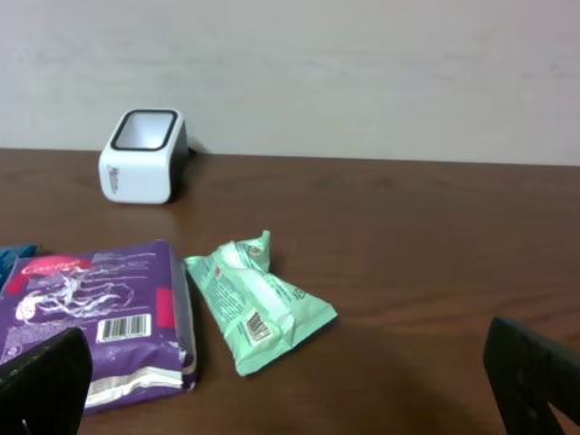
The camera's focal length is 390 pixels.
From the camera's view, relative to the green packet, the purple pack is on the left.
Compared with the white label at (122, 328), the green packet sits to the right in the photo.
